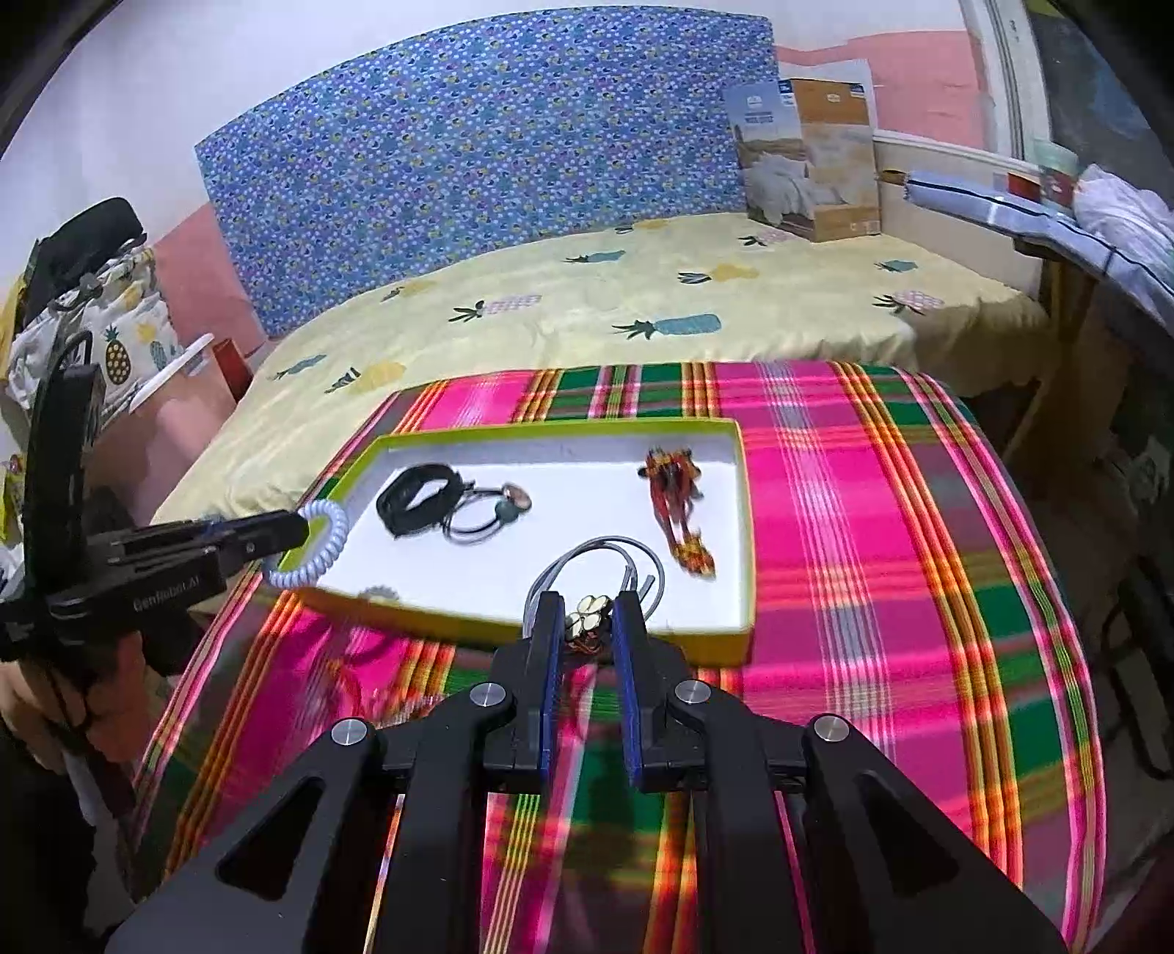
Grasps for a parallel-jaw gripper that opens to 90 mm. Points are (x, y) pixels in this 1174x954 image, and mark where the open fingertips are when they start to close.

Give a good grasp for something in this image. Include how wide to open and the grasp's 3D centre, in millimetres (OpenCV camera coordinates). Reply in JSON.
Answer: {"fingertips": [[642, 509], [712, 488]], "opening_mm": 44, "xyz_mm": [56, 3, 263]}

